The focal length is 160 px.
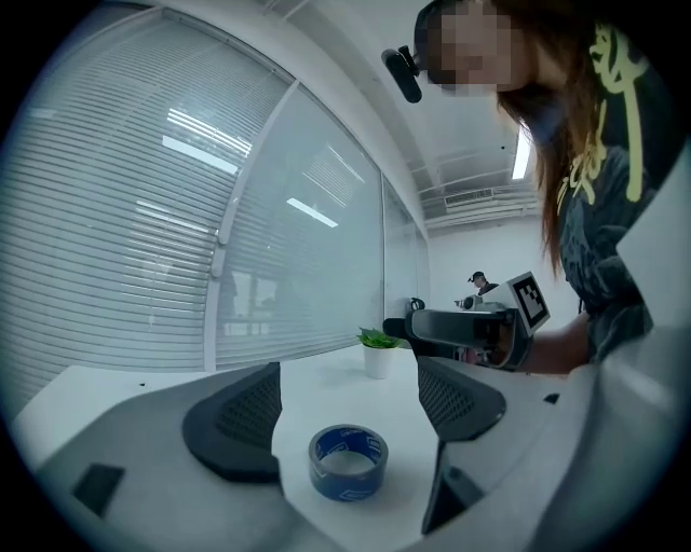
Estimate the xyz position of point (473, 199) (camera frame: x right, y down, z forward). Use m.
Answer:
(2.216, -1.369, 2.300)

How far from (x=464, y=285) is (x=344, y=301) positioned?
2.89 metres

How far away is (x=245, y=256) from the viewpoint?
0.47 metres

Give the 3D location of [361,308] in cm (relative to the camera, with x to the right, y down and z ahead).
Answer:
(8.1, 19.5, 98.2)

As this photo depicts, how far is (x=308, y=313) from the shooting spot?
66.6 centimetres

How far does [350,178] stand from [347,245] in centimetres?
50.3

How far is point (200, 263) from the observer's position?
1.181 ft

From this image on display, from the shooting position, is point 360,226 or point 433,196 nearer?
point 360,226

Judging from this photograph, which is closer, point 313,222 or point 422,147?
point 313,222

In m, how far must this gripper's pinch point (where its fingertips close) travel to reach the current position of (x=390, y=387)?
0.37

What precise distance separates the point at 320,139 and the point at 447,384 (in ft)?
3.83

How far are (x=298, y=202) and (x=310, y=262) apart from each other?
275mm

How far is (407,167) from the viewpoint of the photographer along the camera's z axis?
2.54 m

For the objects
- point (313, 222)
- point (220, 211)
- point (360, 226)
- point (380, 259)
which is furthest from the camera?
point (380, 259)

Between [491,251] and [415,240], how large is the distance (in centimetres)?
183.4

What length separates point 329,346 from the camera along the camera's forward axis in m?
0.75

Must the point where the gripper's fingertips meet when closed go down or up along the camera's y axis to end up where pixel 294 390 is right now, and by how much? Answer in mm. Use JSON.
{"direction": "down", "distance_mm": 220}

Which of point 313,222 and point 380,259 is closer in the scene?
point 313,222

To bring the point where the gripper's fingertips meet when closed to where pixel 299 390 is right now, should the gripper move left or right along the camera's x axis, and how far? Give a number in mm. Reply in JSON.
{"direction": "left", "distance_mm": 124}

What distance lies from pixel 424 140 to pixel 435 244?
198.3cm

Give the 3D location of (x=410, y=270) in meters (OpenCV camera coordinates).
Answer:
(0.772, -0.087, 1.924)

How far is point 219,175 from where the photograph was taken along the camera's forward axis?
396 mm

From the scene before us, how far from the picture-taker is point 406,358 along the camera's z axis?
62.6 cm

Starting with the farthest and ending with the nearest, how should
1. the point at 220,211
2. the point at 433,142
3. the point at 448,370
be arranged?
the point at 433,142 → the point at 220,211 → the point at 448,370

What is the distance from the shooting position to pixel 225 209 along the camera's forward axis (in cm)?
41.6

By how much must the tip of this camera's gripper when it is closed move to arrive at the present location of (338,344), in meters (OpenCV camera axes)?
(-0.056, 0.291, 0.683)

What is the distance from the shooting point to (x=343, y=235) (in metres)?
0.91
